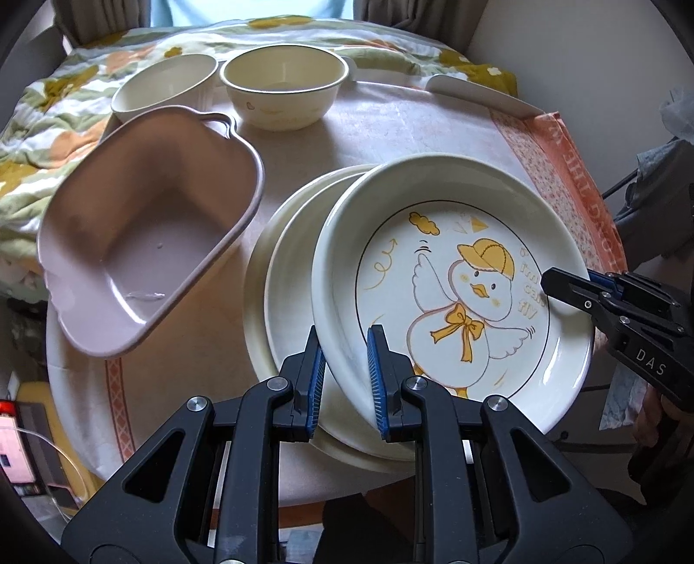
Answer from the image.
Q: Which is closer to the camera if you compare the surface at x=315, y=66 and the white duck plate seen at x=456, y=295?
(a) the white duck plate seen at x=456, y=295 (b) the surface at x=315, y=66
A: (a)
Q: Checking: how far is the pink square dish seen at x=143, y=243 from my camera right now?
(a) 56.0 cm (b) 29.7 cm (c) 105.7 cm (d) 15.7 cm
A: (d)
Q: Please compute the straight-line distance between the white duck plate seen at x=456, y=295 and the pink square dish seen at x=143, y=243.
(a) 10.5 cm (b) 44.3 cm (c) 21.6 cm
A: (c)
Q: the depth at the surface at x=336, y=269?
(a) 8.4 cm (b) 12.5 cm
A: (b)
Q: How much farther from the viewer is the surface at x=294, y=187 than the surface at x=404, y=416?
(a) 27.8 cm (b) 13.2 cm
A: (b)
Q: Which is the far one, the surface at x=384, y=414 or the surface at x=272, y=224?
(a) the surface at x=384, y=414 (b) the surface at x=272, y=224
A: (b)
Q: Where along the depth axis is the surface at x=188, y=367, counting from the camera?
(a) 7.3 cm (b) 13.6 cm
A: (b)
